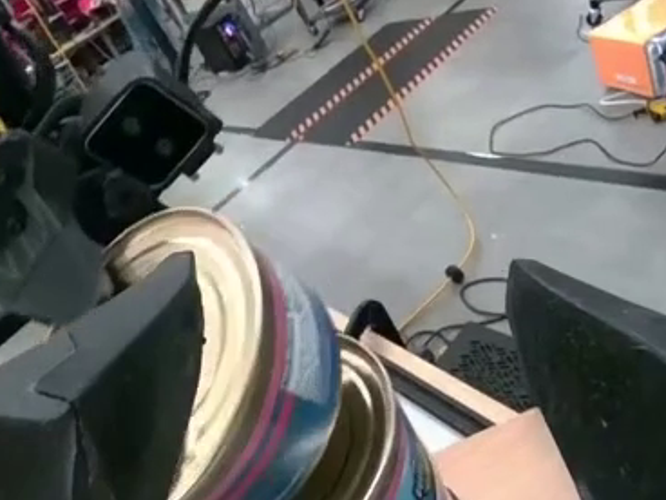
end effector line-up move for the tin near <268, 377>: left 1.9 centimeters, down 3.4 centimeters
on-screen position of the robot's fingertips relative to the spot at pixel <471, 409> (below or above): above
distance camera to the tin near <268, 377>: 13.4 centimeters
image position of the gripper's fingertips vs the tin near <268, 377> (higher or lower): higher
